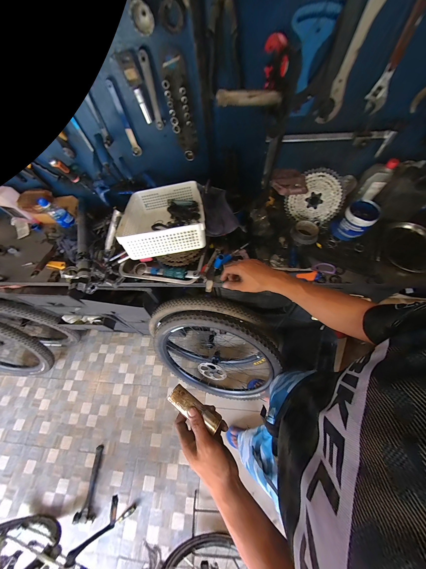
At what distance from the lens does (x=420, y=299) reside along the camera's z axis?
837 mm

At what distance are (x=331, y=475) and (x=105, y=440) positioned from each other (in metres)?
1.53

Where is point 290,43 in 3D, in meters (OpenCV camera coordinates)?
(0.190, -0.591, 0.474)

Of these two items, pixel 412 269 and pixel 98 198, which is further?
pixel 98 198

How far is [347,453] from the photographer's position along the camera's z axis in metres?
0.20

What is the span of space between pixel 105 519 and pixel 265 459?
3.976 ft

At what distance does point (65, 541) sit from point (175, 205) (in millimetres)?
1803

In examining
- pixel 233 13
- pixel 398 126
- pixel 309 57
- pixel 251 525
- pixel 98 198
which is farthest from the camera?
pixel 98 198

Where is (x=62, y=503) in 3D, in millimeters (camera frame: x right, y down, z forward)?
(-868, 1264, 1114)

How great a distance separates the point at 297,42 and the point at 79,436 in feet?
6.78

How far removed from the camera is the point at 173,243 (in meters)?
0.54

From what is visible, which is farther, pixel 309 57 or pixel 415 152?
pixel 415 152

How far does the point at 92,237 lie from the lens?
2.590 feet

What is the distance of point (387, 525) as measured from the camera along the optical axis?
0.15 m

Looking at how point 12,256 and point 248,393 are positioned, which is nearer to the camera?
point 12,256

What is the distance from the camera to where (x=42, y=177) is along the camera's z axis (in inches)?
31.40

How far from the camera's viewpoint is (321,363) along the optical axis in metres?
1.09

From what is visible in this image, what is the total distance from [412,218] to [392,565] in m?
0.94

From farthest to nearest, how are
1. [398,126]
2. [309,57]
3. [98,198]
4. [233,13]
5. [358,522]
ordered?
[98,198]
[398,126]
[309,57]
[233,13]
[358,522]

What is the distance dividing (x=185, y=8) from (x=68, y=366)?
1.94 metres

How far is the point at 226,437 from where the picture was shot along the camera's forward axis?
1153 millimetres

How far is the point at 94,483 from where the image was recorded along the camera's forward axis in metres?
1.15

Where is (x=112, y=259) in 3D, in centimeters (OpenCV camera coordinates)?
(-38.8, -9.5, 74.3)
